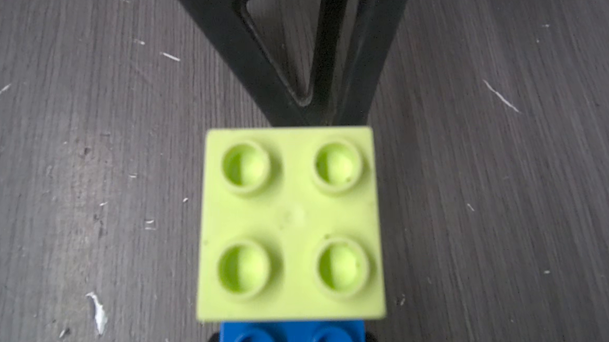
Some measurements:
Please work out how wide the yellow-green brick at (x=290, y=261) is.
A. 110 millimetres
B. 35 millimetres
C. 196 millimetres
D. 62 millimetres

B. 35 millimetres

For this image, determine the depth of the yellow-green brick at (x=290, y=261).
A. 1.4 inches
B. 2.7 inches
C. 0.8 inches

B. 2.7 inches

